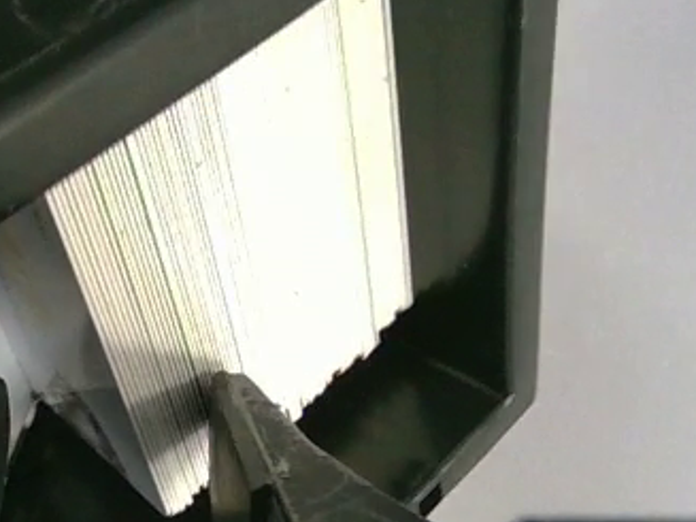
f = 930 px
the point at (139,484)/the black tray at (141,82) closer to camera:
The black tray at (141,82)
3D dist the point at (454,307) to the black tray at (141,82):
0.107 m
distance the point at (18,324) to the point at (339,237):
0.056 m
